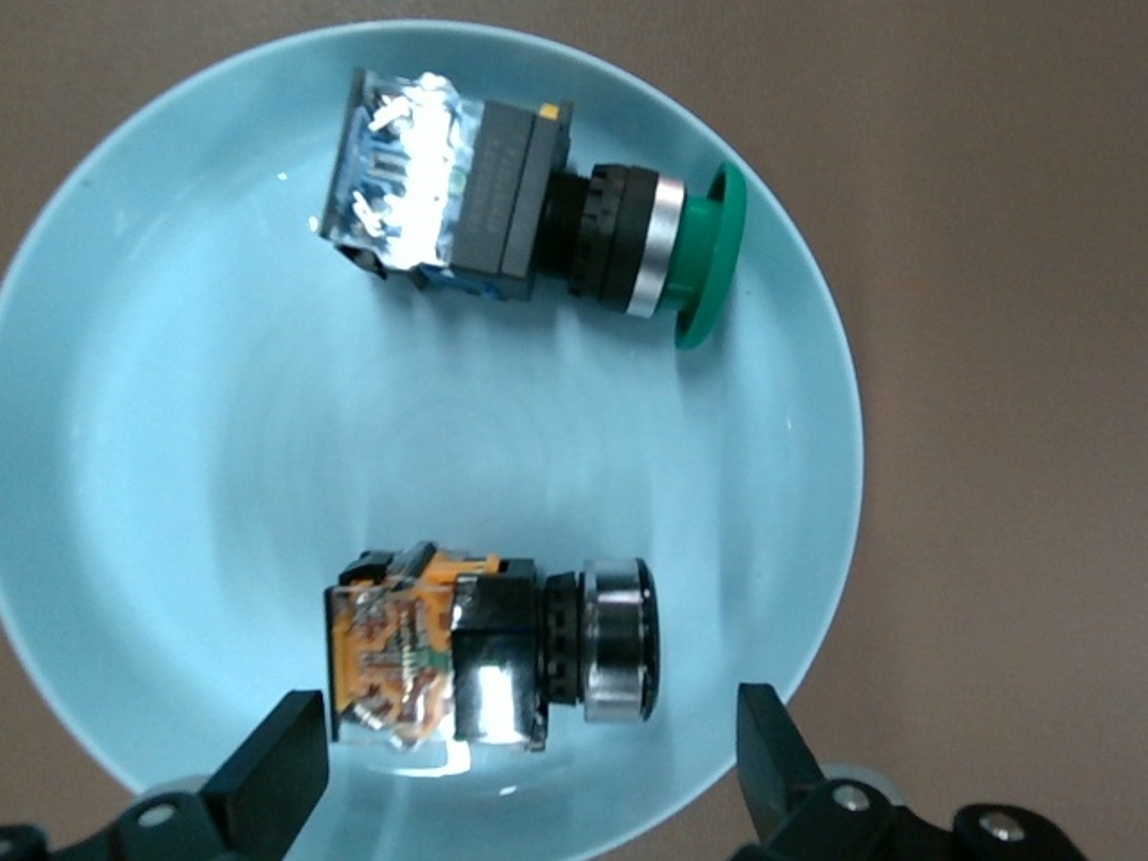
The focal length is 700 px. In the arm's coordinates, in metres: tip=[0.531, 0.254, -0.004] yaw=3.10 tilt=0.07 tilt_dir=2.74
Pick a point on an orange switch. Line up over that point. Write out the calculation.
Orange switch: at (485, 662)
Spot straight below the gripper: (535, 701)
Error right in the picture: about -0.010 m
Error up in the picture: about 0.021 m
Picture right, in the arm's axes = (cos(yaw), sin(yaw)) = (cos(3.10), sin(3.10)) = (-0.999, 0.042)
Picture up, in the arm's axes = (-sin(yaw), cos(yaw)) = (-0.042, -0.999)
Move = error right * picture right + error up * picture up = -0.010 * (-0.999, 0.042) + 0.021 * (-0.042, -0.999) = (0.009, -0.021) m
Target = tip + move = (0.531, 0.254) + (0.009, -0.021) = (0.540, 0.233) m
Distance to move = sqrt(0.009^2 + (-0.021)^2) = 0.023 m
Lined up to begin with (within 0.02 m)? 0.023 >= 0.02, so no
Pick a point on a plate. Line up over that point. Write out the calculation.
Plate: at (164, 431)
Spot straight below the gripper: (535, 701)
Error right in the picture: about -0.082 m
Error up in the picture: about 0.067 m
Picture right, in the arm's axes = (cos(yaw), sin(yaw)) = (cos(3.10), sin(3.10)) = (-0.999, 0.042)
Picture up, in the arm's axes = (-sin(yaw), cos(yaw)) = (-0.042, -0.999)
Move = error right * picture right + error up * picture up = -0.082 * (-0.999, 0.042) + 0.067 * (-0.042, -0.999) = (0.079, -0.070) m
Target = tip + move = (0.531, 0.254) + (0.079, -0.070) = (0.610, 0.184) m
Distance to move = sqrt(0.079^2 + (-0.070)^2) = 0.106 m
Lined up to begin with (within 0.02 m)? 0.106 >= 0.02, so no
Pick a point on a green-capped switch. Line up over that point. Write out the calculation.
Green-capped switch: at (522, 196)
Spot straight below the gripper: (535, 701)
Error right in the picture: about 0.000 m
Error up in the picture: about 0.111 m
Picture right, in the arm's axes = (cos(yaw), sin(yaw)) = (cos(3.10), sin(3.10)) = (-0.999, 0.042)
Picture up, in the arm's axes = (-sin(yaw), cos(yaw)) = (-0.042, -0.999)
Move = error right * picture right + error up * picture up = 0.000 * (-0.999, 0.042) + 0.111 * (-0.042, -0.999) = (-0.005, -0.111) m
Target = tip + move = (0.531, 0.254) + (-0.005, -0.111) = (0.526, 0.143) m
Distance to move = sqrt((-0.005)^2 + (-0.111)^2) = 0.111 m
Lined up to begin with (within 0.02 m)? 0.111 >= 0.02, so no
